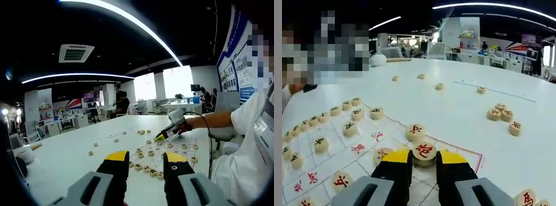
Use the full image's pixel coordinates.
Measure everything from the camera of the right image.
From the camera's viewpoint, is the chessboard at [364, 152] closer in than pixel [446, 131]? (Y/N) Y
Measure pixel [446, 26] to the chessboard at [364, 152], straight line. ~5.423 meters
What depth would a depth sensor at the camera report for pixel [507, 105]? About 0.216 meters.
